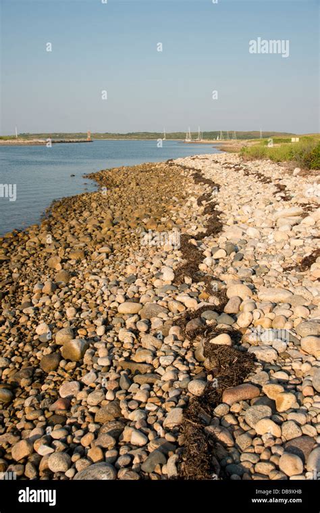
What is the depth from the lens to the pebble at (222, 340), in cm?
498.8
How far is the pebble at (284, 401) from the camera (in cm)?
377.5
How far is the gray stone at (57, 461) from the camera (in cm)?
362.6
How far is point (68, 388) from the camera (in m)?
4.734
